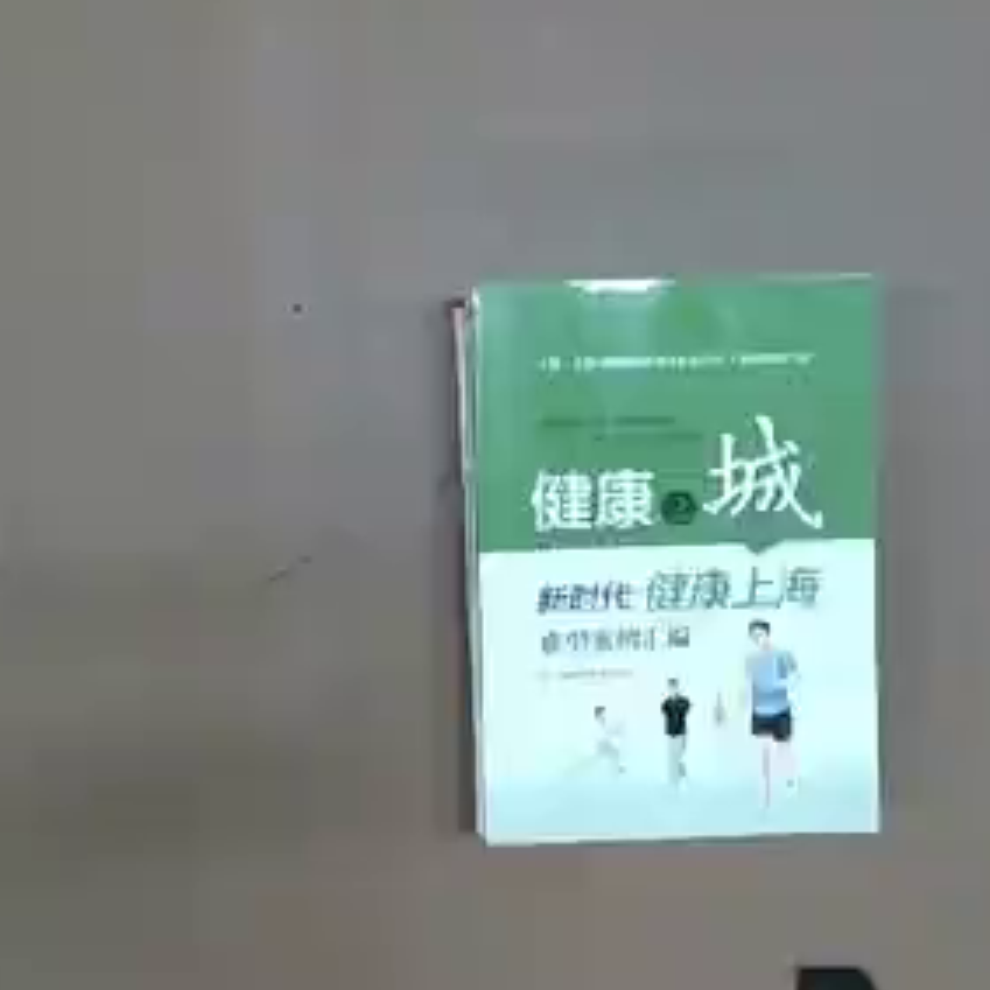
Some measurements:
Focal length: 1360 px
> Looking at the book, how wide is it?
~17.6cm.
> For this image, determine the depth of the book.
~57.1cm.
